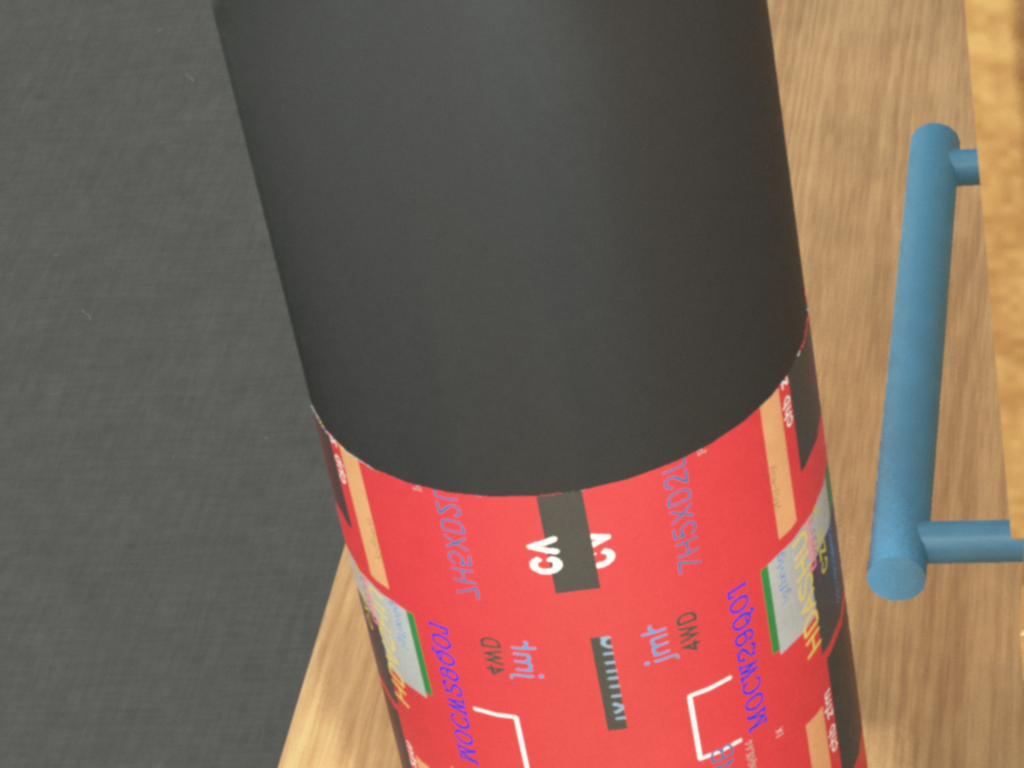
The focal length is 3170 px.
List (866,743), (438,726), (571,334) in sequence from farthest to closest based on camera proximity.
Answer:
(866,743), (438,726), (571,334)

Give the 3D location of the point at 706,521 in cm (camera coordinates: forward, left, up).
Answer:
(52.7, -3.2, -2.3)

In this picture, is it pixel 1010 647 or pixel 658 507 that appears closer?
pixel 658 507

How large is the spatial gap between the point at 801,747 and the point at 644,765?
0.033m

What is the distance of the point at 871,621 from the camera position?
710 millimetres

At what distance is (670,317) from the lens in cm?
50.2

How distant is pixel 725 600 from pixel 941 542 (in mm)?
65

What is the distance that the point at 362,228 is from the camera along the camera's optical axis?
492 mm

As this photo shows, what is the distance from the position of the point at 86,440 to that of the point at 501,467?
174.9 cm

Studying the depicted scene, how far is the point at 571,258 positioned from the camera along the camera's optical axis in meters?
0.489

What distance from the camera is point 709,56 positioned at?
0.485 metres

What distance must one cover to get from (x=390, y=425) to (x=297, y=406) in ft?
5.627

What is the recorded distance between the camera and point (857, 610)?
0.714 m

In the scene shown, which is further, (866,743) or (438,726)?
(866,743)

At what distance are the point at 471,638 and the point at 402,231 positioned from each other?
0.280 feet

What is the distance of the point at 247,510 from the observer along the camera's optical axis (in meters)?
2.143

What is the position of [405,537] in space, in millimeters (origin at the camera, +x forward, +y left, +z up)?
(534, 18, -26)

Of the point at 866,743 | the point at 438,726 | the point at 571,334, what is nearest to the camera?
the point at 571,334

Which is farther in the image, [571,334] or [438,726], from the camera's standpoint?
[438,726]

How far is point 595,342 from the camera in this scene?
0.499m

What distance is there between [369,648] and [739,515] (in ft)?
0.705

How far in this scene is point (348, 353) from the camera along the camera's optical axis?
51.4 centimetres

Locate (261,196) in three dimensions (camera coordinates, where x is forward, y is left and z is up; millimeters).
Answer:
(517, 41, 31)
